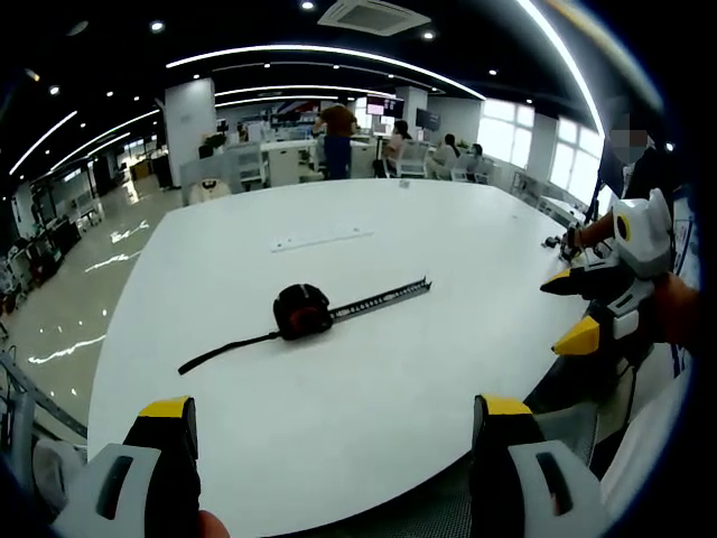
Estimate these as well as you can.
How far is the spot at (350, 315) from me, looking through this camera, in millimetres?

418mm.

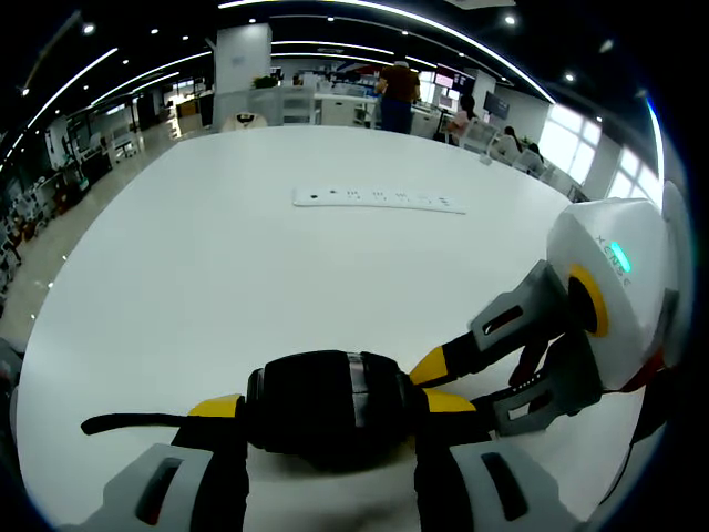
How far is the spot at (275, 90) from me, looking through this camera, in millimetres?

1013mm.

